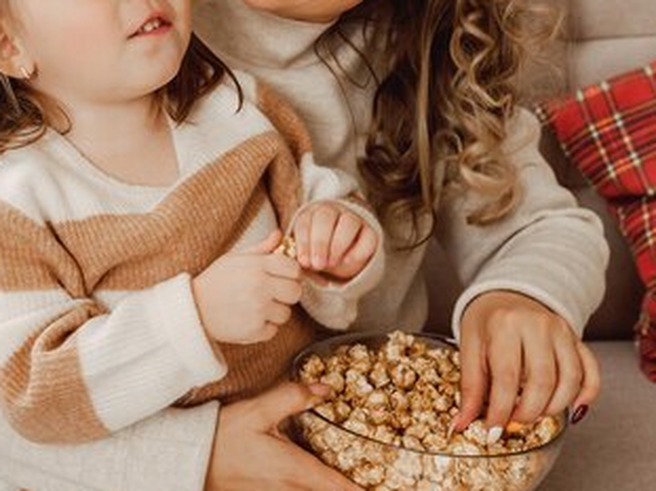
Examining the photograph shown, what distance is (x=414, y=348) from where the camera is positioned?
1164 mm

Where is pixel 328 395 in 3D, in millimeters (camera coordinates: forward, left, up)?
(1084, 0, -136)

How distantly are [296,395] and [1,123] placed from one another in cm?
39

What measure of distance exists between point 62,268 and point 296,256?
22 centimetres

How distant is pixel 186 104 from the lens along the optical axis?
3.93ft

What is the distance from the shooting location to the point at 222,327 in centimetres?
101

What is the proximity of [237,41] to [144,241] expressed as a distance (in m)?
0.32

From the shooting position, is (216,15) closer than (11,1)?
No

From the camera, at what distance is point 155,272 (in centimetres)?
113

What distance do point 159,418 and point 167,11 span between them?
0.38 m

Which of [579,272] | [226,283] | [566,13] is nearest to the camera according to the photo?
[226,283]

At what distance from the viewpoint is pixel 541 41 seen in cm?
148

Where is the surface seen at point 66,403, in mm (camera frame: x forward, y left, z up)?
(1023, 226, -136)

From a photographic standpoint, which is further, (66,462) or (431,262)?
(431,262)

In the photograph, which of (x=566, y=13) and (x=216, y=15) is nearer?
(x=216, y=15)

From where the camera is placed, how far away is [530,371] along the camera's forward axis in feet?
3.83

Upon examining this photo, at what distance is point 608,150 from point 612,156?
0.5 inches

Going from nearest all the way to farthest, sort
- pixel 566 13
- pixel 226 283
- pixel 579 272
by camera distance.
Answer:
pixel 226 283 < pixel 579 272 < pixel 566 13

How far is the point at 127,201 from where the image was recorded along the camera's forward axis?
1134 mm

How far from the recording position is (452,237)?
146 centimetres

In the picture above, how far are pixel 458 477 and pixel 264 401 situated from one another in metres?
0.19

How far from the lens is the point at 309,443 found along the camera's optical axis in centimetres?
110

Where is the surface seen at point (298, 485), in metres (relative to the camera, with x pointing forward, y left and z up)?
(1.08, 0.03, -0.22)
